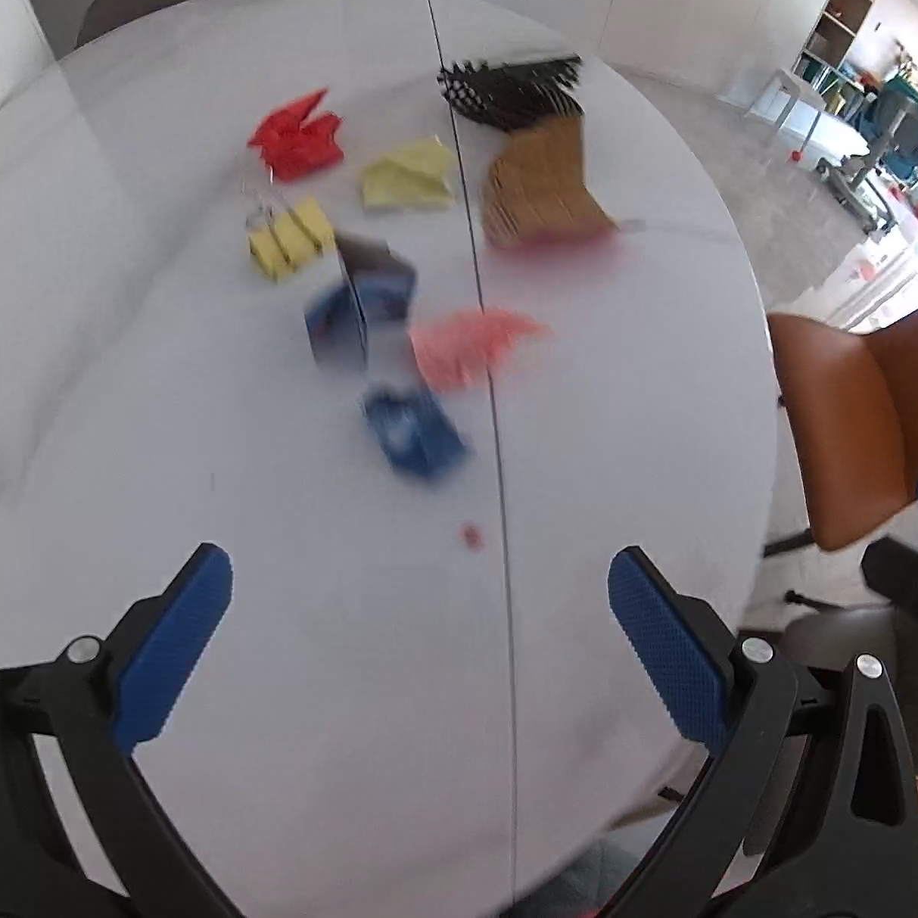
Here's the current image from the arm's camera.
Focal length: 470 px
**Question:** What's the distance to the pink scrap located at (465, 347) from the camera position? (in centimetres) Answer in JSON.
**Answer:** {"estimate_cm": 25.1}

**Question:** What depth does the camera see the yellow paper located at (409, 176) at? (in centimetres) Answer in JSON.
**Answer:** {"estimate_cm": 28.8}

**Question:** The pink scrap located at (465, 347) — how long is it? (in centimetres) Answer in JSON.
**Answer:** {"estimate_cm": 7.1}

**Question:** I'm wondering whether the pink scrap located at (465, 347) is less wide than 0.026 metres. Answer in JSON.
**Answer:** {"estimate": false}

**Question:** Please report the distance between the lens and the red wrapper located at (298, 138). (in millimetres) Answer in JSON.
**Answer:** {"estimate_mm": 277}

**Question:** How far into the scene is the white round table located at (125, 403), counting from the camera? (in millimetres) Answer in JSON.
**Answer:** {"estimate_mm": 247}

